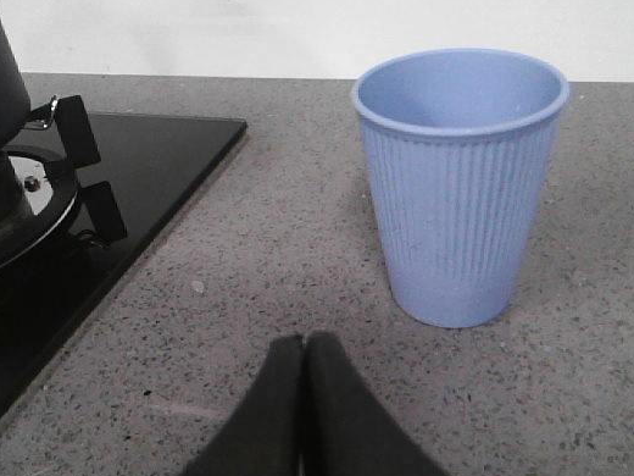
**Which one's further back, point <112, 3> or point <423, 6>?
(A) point <112, 3>
(B) point <423, 6>**
A

**What's the length of the vector from point <404, 370> to point <1, 230>?
(A) 24.8 centimeters
(B) 53.0 centimeters**
A

**Need the closer of point <421, 220> and point <1, 230> to the camera.
(A) point <1, 230>
(B) point <421, 220>**
B

**How far back from the lens is point <404, 370>?
(A) 25.7 centimeters
(B) 16.5 centimeters
(C) 40.1 centimeters**
A

**I'd like the distance from the camera to point <461, 53>.
(A) 17.3 centimeters
(B) 7.5 centimeters
(C) 26.2 centimeters
(D) 11.4 centimeters**
C

**Now find how far point <461, 53> is from point <423, 6>.
(A) 23.9 centimeters
(B) 63.8 centimeters
(C) 14.6 centimeters
(D) 39.1 centimeters**
A

**Point <421, 220> from point <112, 3>, distance?
(A) 181.3 centimeters
(B) 44.9 centimeters
(C) 90.2 centimeters**
B

